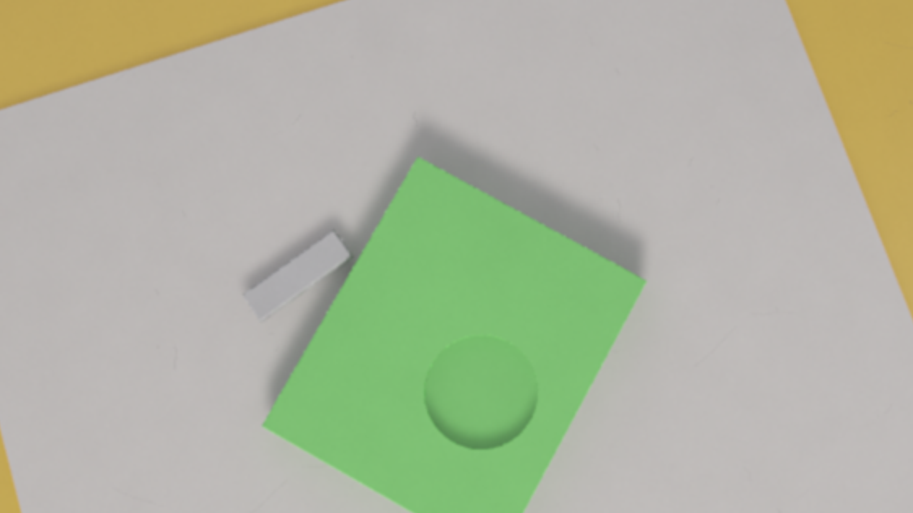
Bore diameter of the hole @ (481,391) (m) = 0.05
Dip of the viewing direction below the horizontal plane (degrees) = 82
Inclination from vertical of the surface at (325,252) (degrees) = 90
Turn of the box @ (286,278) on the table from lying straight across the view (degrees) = 36
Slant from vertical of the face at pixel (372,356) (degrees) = 90
